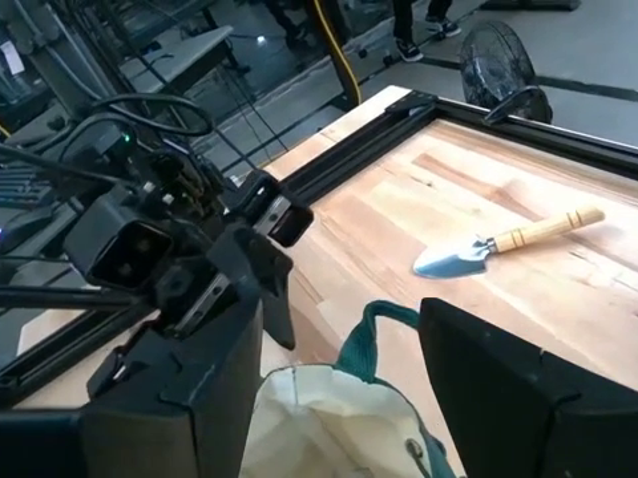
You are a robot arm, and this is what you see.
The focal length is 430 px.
### Exercise: find the lateral displacement from the fingertips to the wooden tool handle at pixel <569, 221>.
For the wooden tool handle at pixel <569, 221>: 22.9 centimeters right.

### how far do the fingers have to go forward to get to the wooden tool handle at pixel <569, 221>
Roughly 27.6 centimeters.

